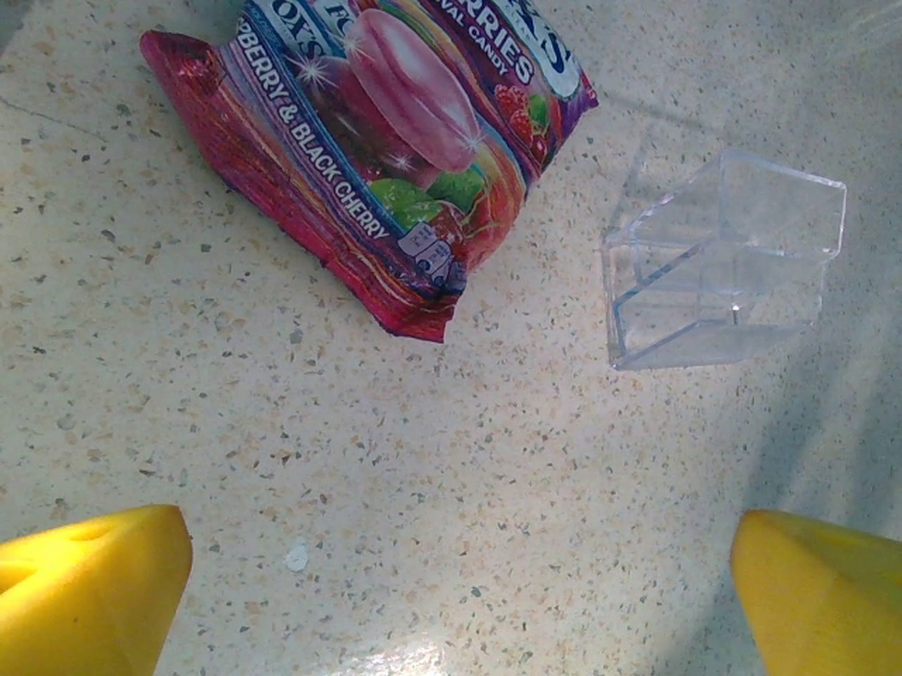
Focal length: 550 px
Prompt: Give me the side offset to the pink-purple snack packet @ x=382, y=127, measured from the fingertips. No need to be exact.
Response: left 1 in

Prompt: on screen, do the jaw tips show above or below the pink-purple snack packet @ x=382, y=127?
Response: below

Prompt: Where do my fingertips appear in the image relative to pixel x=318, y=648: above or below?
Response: above

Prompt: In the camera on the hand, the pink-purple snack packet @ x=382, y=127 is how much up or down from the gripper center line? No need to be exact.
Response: up 2 in

